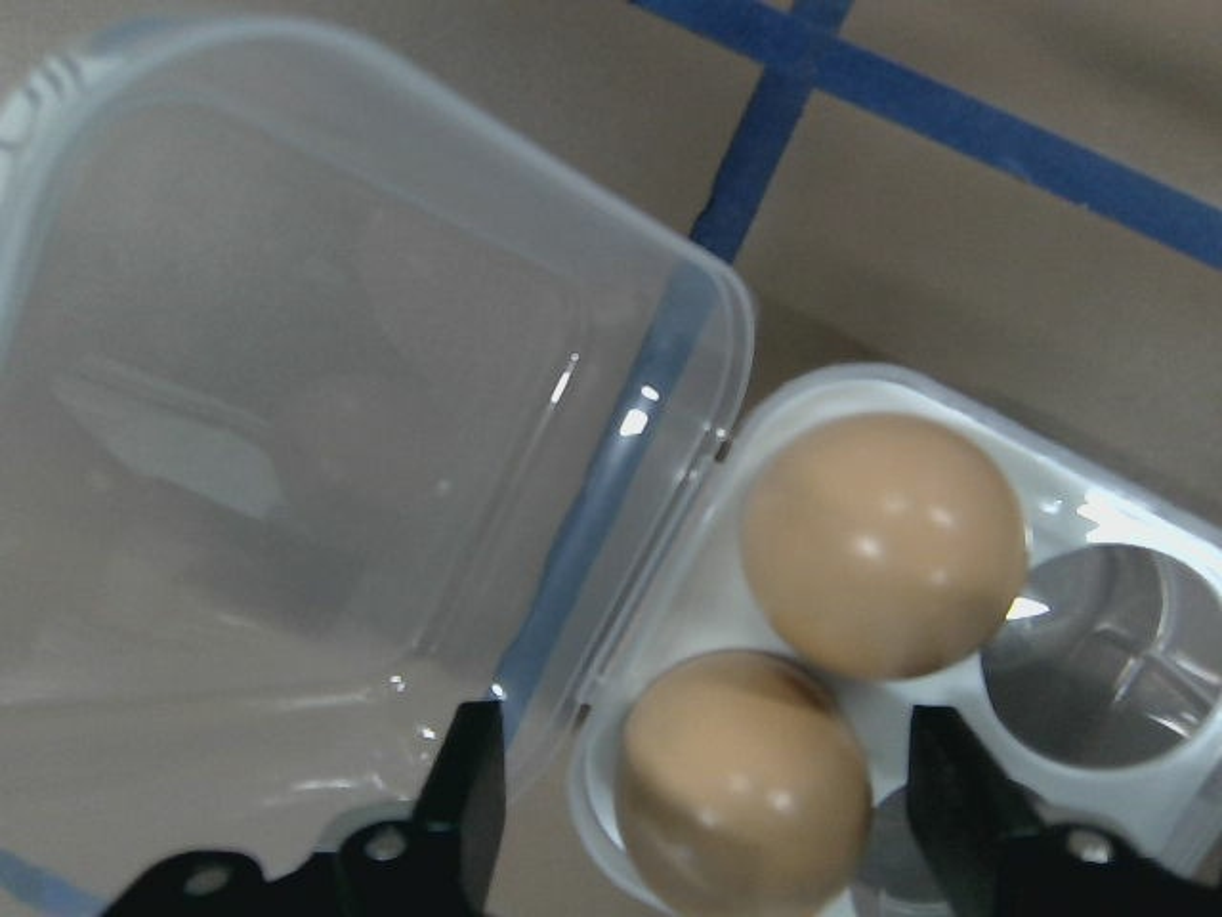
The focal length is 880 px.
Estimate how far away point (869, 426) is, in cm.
12.8
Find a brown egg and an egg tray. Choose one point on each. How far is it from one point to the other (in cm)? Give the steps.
Brown egg: at (739, 778), depth: about 13.1 cm
Egg tray: at (1152, 791), depth: about 15.2 cm
Gap in the image plane: about 7.5 cm
Depth gap = 15.2 - 13.1 = 2.1 cm
Distance = sqrt(gap in the image plane^2 + depth gap^2) = sqrt(7.5^2 + 2.1^2) = 7.8 cm
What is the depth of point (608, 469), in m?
0.181
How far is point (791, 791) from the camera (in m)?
0.130
